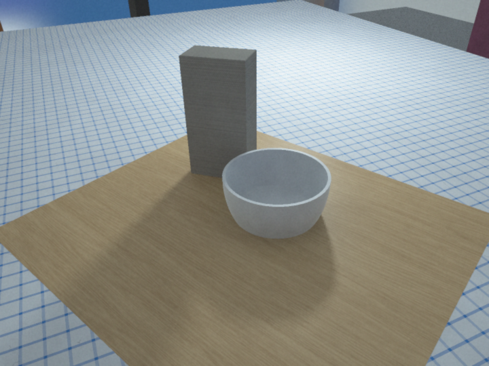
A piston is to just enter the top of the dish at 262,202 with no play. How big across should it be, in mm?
112
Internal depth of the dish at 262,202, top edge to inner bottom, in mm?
47
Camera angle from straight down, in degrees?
56
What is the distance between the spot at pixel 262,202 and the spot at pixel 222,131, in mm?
99
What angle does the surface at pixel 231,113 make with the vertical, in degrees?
0
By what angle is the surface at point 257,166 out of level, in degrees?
82
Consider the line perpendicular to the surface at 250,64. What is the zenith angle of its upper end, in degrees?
90
